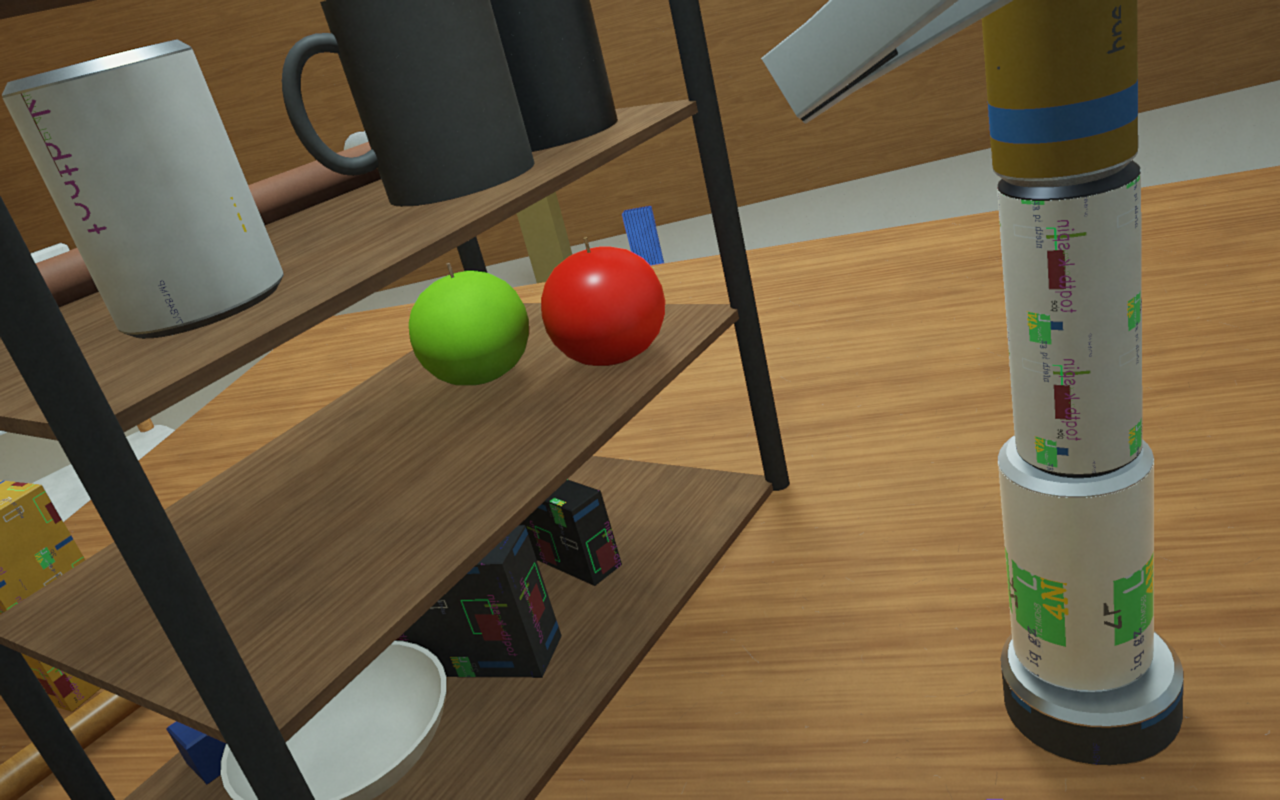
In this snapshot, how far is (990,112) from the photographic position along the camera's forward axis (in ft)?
1.246

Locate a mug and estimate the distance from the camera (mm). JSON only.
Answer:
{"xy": [419, 96], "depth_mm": 510}

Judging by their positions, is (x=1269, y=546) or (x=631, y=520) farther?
(x=631, y=520)

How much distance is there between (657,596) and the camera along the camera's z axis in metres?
0.669

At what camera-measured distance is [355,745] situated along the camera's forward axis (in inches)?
23.57

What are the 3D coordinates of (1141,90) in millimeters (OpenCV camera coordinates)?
(2043, -1261, 3951)

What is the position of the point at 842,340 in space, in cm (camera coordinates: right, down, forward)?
(20.7, -6.1, 99.0)

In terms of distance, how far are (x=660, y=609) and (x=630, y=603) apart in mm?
24

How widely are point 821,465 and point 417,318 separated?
34.3 cm

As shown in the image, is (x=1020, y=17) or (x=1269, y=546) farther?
(x=1269, y=546)

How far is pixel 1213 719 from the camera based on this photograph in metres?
0.488

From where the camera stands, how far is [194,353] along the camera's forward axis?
38.2cm

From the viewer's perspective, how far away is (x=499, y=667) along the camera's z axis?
62.5cm

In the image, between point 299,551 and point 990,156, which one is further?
point 990,156

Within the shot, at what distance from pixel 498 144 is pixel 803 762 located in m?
0.375

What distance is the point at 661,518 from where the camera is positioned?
0.756 metres

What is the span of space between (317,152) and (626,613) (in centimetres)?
35.2

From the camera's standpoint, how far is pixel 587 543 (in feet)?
2.241
